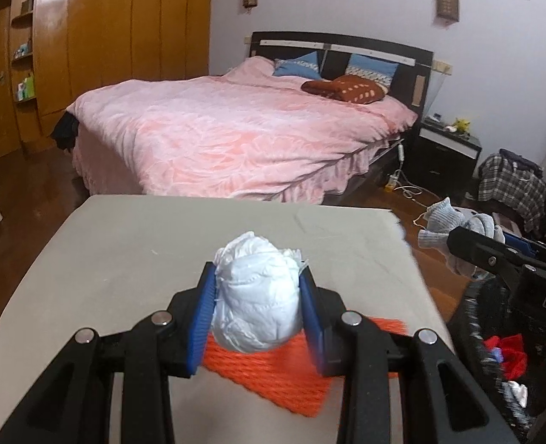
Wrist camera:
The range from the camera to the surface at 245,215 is 41.5 cm.
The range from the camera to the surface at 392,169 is 162.4 cm.
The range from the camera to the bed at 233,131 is 68.3 cm.
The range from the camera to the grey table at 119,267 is 29.7 cm.
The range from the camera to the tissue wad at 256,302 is 10.2 cm.
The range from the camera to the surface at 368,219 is 43.8 cm.
